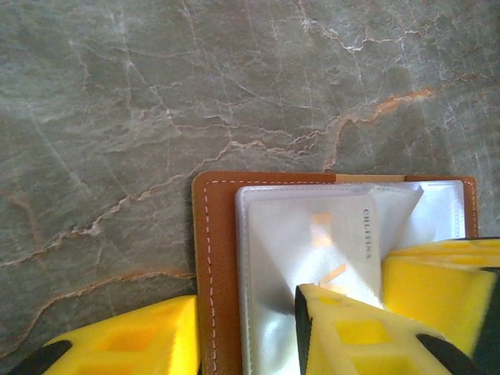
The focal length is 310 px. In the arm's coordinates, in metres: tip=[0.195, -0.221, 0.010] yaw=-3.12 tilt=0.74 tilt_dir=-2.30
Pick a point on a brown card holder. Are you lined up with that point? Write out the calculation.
Brown card holder: at (215, 274)
Where the gripper would land if lowered vertically: (250, 301)
Offset right in the picture: about -0.010 m
Offset up in the picture: about 0.009 m
Picture right, in the arm's axes = (cos(yaw), sin(yaw)) = (cos(-3.12), sin(-3.12)) = (-1.000, -0.022)
Picture up, in the arm's axes = (-sin(yaw), cos(yaw)) = (0.022, -1.000)
Move = offset right * picture right + offset up * picture up = -0.010 * (-1.000, -0.022) + 0.009 * (0.022, -1.000) = (0.010, -0.009) m
Target = tip + move = (0.195, -0.221) + (0.010, -0.009) = (0.205, -0.230) m
Distance to move = sqrt(0.010^2 + (-0.009)^2) = 0.013 m
Lined up (within 0.02 m)? 0.013 < 0.02, so yes
